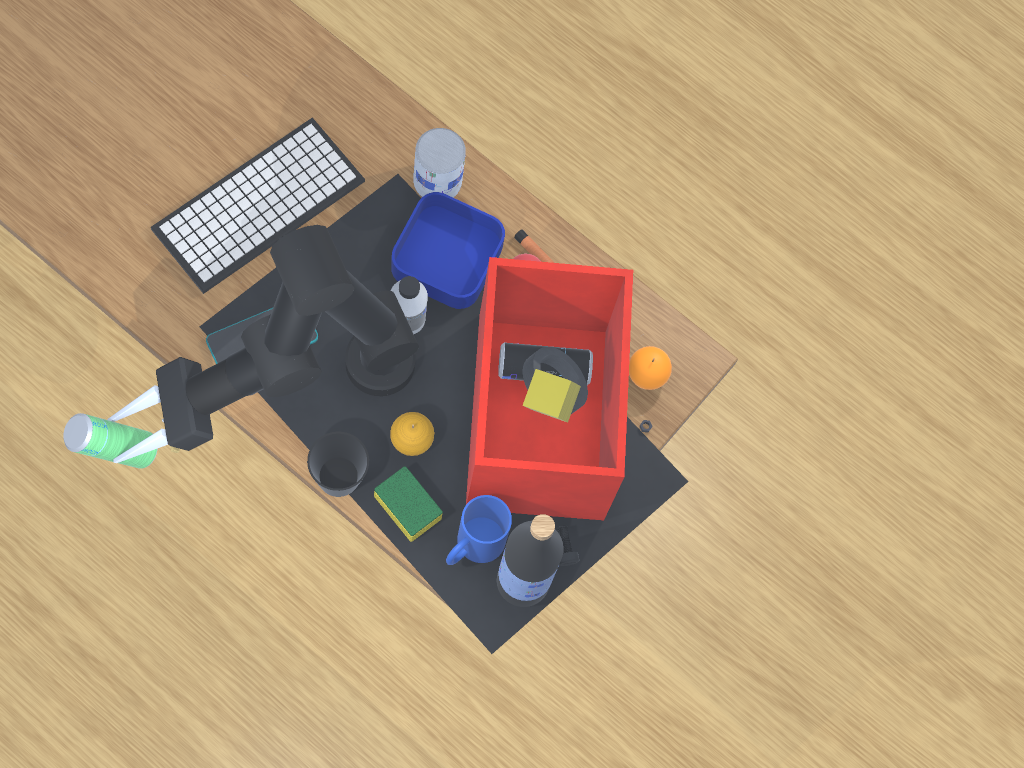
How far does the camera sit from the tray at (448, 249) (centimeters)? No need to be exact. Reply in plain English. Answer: The depth of the tray at (448, 249) is 287 centimetres.
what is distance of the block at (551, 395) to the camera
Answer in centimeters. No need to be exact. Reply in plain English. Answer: The range from the camera to the block at (551, 395) is 261 centimetres.
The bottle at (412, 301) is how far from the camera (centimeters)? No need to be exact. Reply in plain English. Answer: In camera coordinates, the bottle at (412, 301) has a depth of 272 centimetres.
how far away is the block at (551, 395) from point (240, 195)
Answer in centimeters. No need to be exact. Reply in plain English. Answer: The block at (551, 395) lies at a distance from point (240, 195) of about 60 centimetres.
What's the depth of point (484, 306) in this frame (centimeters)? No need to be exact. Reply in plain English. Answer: From the lens, point (484, 306) is about 267 centimetres away.
